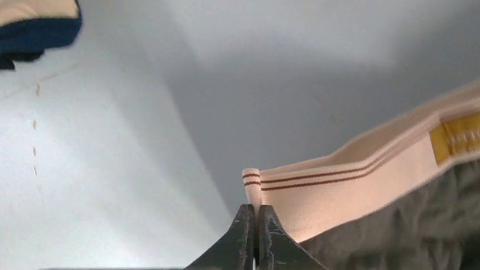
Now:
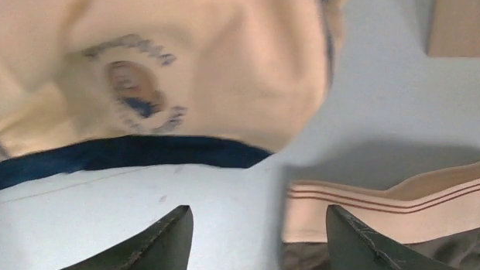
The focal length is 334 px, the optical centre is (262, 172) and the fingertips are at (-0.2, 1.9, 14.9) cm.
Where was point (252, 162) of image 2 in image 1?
[71, 37]
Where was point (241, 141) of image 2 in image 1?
[39, 16]
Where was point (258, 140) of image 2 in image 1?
[45, 3]
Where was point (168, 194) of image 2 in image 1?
[36, 118]
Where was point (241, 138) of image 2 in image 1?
[34, 9]
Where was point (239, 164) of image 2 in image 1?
[60, 42]
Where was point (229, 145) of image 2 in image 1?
[31, 26]
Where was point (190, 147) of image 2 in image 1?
[1, 38]
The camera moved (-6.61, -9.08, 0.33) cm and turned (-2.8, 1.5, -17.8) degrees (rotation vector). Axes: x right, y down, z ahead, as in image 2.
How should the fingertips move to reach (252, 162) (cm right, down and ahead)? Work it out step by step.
In image 1: (71, 37)
Lens distortion: small
Corrected for the turn = (71, 37) rotated by (2.8, -1.5, 17.8) degrees = (110, -40)
Shift in y = -40 - 162 = -202 px
Pixels from centre = -40 - 172 = -212 px
Depth = (focal length * move down - pixels from centre * move ahead) / shift = (334 * (-9.08) - (-212) * 0.33) / (-202) = (-3032.72 - (-69.96)) / (-202) = -2962.76 / (-202) = 14.7 cm
Right of the camera = (x - centre x) * depth / focal length = (252 - 262) * 14.7 / 334 = -0.4 cm
Down from the camera = (y - centre y) * depth / focal length = (162 - 172) * 14.7 / 334 = -0.4 cm
From the fingertips = (right, down, depth) - fingertips = (-0.4, -0.4, 14.7) - (-0.2, 1.9, 14.9) = (-0.2, -2.3, -0.2) cm
Between the fingers? no
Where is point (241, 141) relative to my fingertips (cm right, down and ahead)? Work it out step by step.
In image 1: (39, 16)
Lens distortion: small
Corrected for the turn = (39, 16) rotated by (2.8, -1.5, 17.8) degrees = (84, -73)
Shift in y = -73 - 141 = -214 px
Pixels from centre = -73 - 172 = -245 px
Depth = (focal length * move down - pixels from centre * move ahead) / shift = (334 * (-9.08) - (-245) * 0.33) / (-214) = (-3032.72 - (-80.85)) / (-214) = -2951.87 / (-214) = 13.8 cm
Right of the camera = (x - centre x) * depth / focal length = (241 - 262) * 13.8 / 334 = -0.9 cm
Down from the camera = (y - centre y) * depth / focal length = (141 - 172) * 13.8 / 334 = -1.3 cm
From the fingertips = (right, down, depth) - fingertips = (-0.9, -1.3, 13.8) - (-0.2, 1.9, 14.9) = (-0.7, -3.2, -1.1) cm
Between the fingers? no
